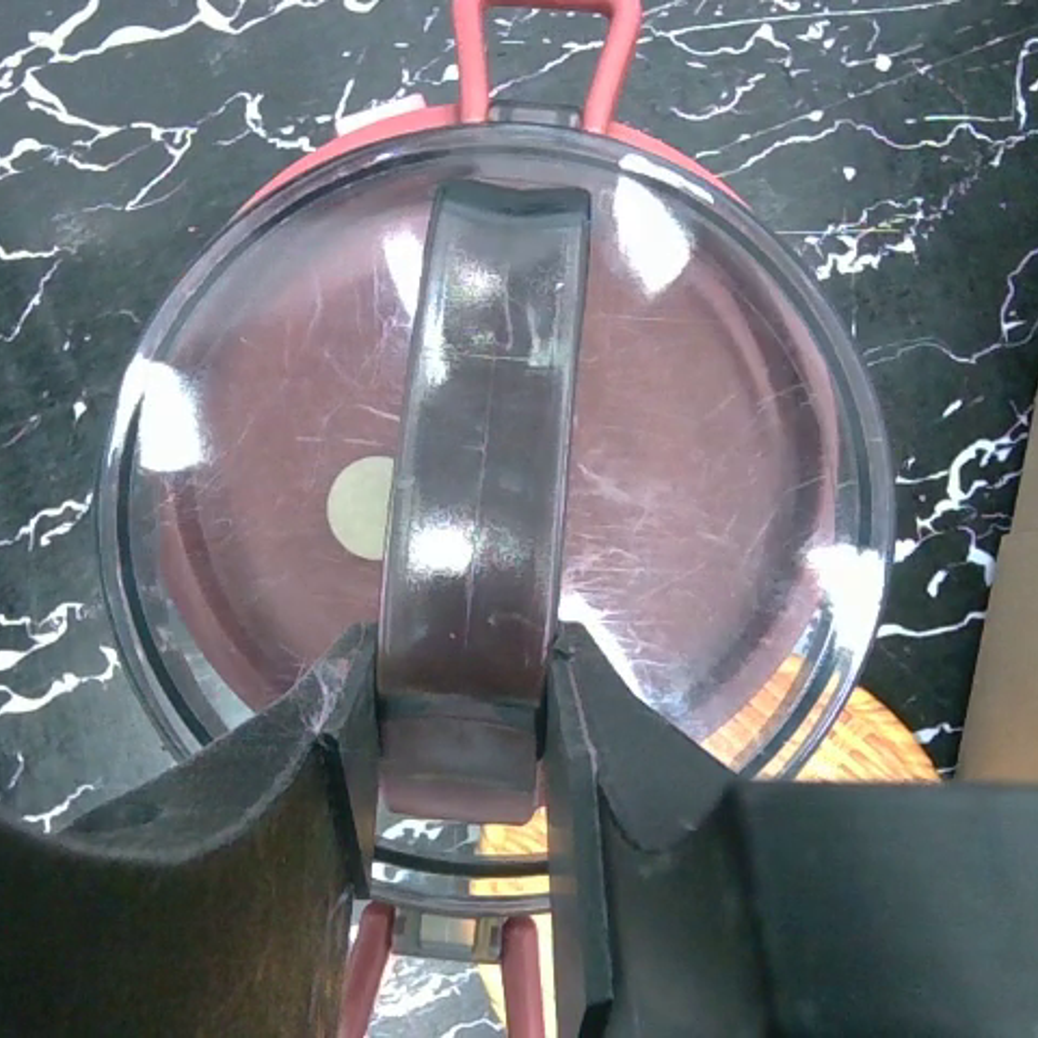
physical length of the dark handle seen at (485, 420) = 4 inches.
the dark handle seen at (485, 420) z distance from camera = 5 inches.
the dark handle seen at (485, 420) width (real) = 1 inch.
